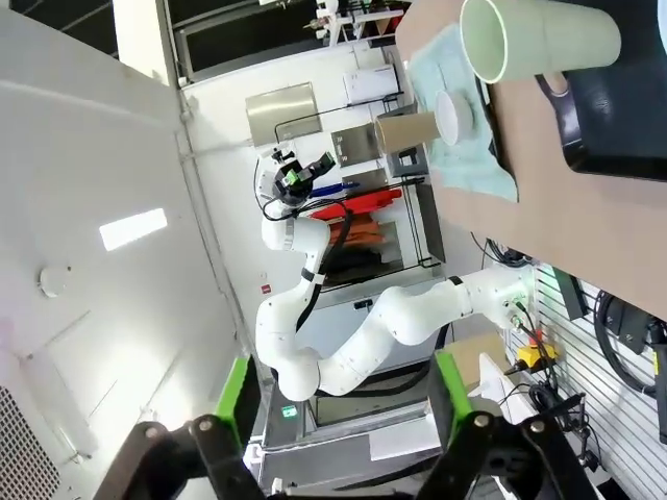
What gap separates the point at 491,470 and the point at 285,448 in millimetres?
3515

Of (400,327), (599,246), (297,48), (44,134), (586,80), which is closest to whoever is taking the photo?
(586,80)

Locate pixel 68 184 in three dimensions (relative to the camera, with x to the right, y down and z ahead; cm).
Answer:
(-171.1, -46.6, 194.1)

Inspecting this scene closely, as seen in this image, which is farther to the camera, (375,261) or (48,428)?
(375,261)

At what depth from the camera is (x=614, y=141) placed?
13.16 inches

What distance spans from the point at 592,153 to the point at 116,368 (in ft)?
8.313

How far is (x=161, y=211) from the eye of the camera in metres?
3.361

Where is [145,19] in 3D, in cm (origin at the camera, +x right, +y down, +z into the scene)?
(-197.2, -244.7, 296.6)

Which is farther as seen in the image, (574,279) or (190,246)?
(190,246)

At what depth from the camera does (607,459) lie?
2.022ft

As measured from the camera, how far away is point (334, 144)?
4544 millimetres

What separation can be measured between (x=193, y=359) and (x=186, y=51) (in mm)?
3457

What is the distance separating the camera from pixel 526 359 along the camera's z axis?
85.6cm

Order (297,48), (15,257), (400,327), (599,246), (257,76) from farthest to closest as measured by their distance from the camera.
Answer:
(257,76) → (297,48) → (15,257) → (400,327) → (599,246)

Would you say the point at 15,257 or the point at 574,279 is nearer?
the point at 574,279

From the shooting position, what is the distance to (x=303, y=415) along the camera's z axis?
3.838 m

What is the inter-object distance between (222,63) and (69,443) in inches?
160.87

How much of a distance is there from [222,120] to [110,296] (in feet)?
9.983

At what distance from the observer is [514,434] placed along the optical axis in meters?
0.091

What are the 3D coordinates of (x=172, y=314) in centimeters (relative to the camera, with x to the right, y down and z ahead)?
(-146.9, 49.3, 311.5)

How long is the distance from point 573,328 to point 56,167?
2633 mm

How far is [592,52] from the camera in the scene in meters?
0.266

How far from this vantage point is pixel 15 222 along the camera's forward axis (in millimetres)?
1407
